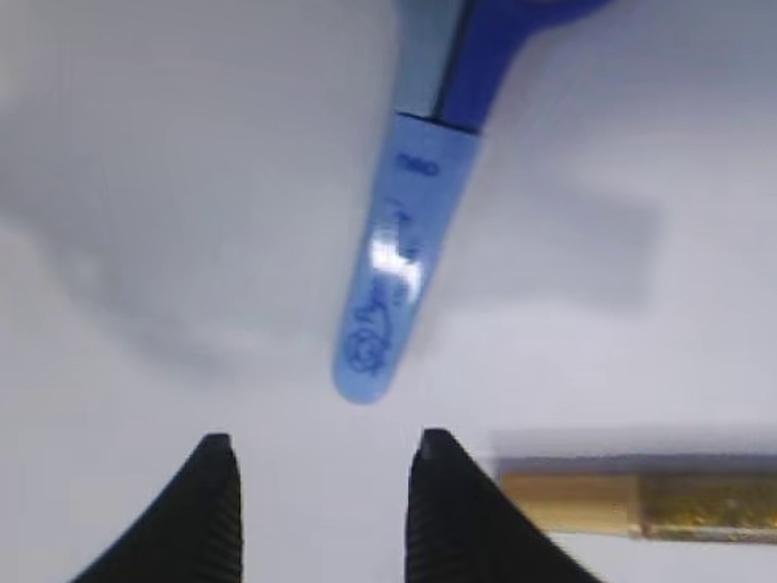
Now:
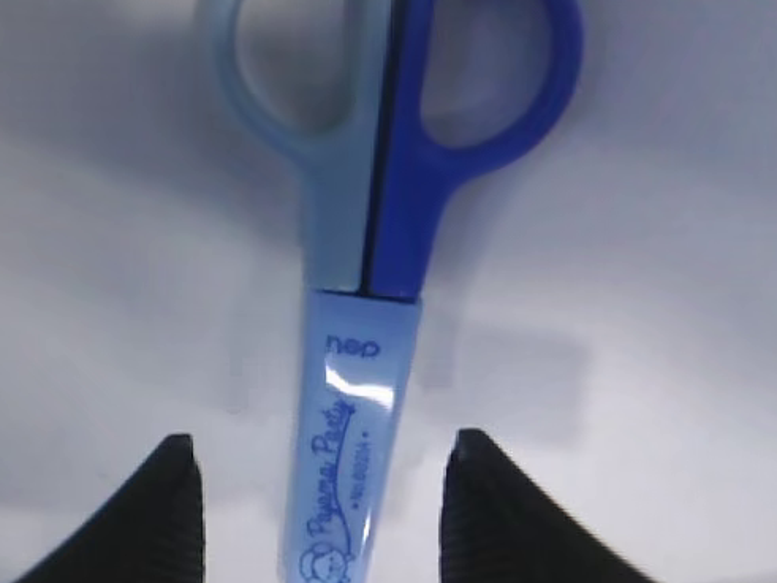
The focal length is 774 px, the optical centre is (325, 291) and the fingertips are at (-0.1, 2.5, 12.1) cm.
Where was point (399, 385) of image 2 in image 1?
[452, 206]
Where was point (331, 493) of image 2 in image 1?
[379, 289]
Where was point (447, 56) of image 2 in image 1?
out of view
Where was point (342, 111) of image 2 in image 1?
out of view
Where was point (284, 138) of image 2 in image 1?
out of view
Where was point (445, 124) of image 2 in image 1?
out of view
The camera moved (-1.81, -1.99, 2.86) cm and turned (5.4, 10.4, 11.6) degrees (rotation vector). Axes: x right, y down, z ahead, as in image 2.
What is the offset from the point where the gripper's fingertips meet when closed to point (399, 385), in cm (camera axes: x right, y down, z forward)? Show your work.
In image 1: (452, 206)
Lens distortion: small
Without the rotation = (452, 206) rotated by (-5.4, -10.4, -11.6) degrees = (299, 270)
Parallax in y = 270 - 385 = -115 px
Pixels from centre = 270 - 291 = -21 px
Depth = (focal length * move down - pixels from centre * move ahead) / parallax = (774 * (-1.99) - (-21) * 2.86) / (-115) = (-1540.26 - (-60.06)) / (-115) = -1480.2 / (-115) = 12.9 cm
Right of the camera = (x - centre x) * depth / focal length = (399 - 325) * 12.9 / 774 = 1.2 cm
Down from the camera = (y - centre y) * depth / focal length = (385 - 291) * 12.9 / 774 = 1.6 cm
Offset = (right, down, depth) - fingertips = (1.2, 1.6, 12.9) - (-0.1, 2.5, 12.1) = (1.3, -0.9, 0.8) cm
Is that point where the fingertips would close? maybe
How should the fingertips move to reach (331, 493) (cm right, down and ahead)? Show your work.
In image 1: (379, 289)
Lens distortion: small
Without the rotation = (379, 289) rotated by (-5.4, -10.4, -11.6) degrees = (245, 365)
Parallax in y = 365 - 493 = -128 px
Pixels from centre = 365 - 291 = 74 px
Depth = (focal length * move down - pixels from centre * move ahead) / parallax = (774 * (-1.99) - 74 * 2.86) / (-128) = (-1540.26 - 211.64) / (-128) = -1751.9 / (-128) = 13.7 cm
Right of the camera = (x - centre x) * depth / focal length = (331 - 325) * 13.7 / 774 = 0.1 cm
Down from the camera = (y - centre y) * depth / focal length = (493 - 291) * 13.7 / 774 = 3.6 cm
Offset = (right, down, depth) - fingertips = (0.1, 3.6, 13.7) - (-0.1, 2.5, 12.1) = (0.2, 1.1, 1.6) cm
Is that point where the fingertips would close? maybe
